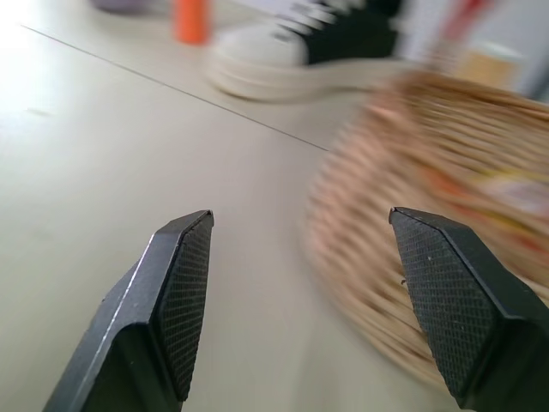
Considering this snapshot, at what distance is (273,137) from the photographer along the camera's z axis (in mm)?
314

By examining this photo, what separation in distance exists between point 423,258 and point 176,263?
59mm

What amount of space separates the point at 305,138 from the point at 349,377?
21.6 centimetres

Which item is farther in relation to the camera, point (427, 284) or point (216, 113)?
point (216, 113)

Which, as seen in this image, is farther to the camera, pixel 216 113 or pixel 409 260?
pixel 216 113

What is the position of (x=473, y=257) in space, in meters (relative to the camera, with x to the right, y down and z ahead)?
(0.042, 0.011, 0.069)

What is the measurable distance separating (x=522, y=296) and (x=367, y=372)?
0.410 feet

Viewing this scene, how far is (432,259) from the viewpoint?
7.9 centimetres

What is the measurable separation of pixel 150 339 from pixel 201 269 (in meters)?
0.029

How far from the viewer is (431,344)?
3.10 inches

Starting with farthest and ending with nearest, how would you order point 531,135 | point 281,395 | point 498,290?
point 531,135
point 281,395
point 498,290

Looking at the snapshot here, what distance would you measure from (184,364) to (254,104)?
31.7 cm

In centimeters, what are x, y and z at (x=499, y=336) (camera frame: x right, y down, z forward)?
(4.0, 2.3, 5.9)

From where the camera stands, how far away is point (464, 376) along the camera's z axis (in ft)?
0.216

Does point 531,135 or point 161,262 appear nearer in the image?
point 161,262

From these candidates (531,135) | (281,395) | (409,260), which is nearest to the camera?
(409,260)

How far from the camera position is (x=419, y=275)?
0.086 metres

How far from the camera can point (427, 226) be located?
83 millimetres

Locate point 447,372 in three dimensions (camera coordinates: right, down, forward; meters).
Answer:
(0.038, 0.036, 0.072)

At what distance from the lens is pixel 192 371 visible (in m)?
0.076

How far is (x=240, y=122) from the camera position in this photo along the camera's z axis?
0.325 m

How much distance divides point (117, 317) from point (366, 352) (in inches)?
5.87

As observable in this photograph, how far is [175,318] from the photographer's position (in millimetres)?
66
